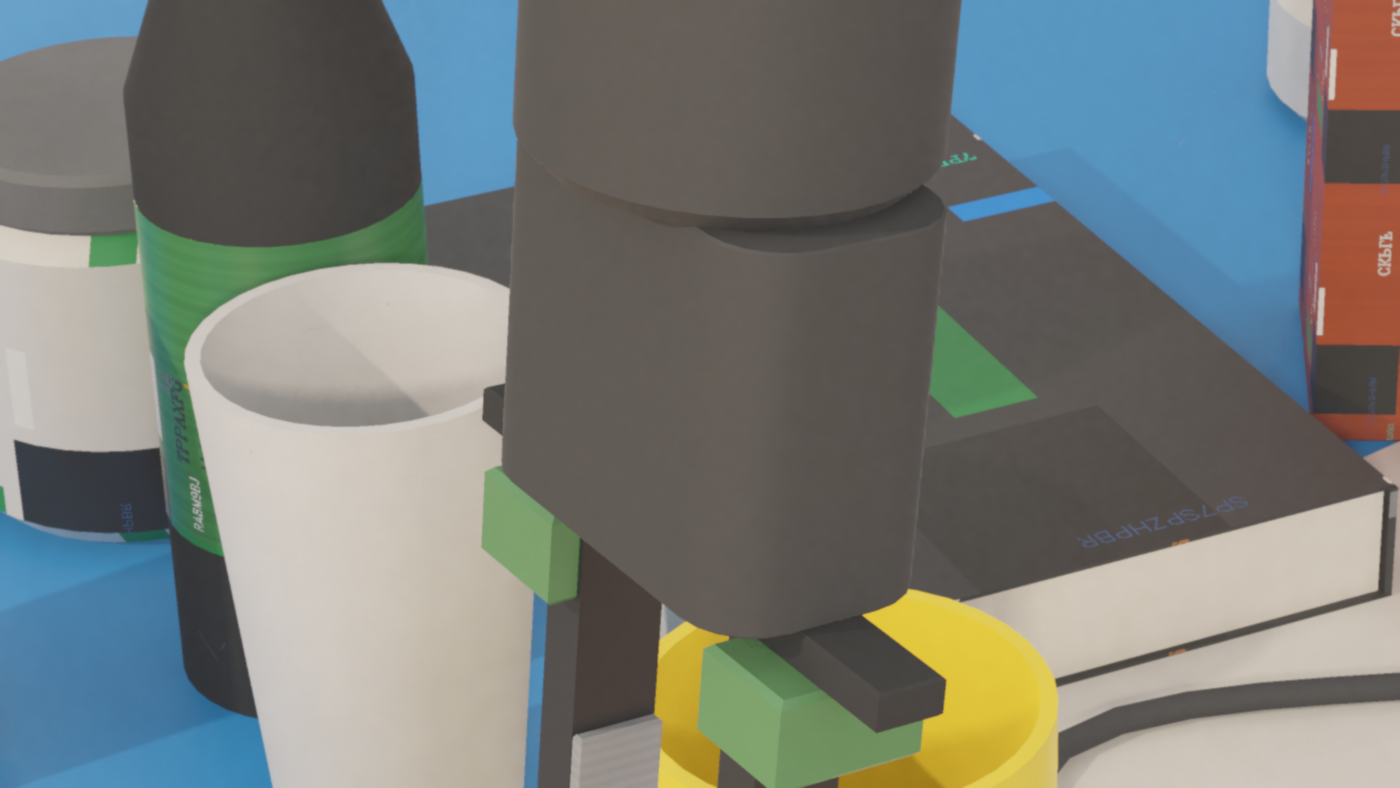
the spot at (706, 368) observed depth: 20.5 inches
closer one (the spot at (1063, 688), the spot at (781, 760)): The spot at (781, 760)
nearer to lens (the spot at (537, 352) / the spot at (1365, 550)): The spot at (537, 352)
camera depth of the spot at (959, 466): 36.2 inches
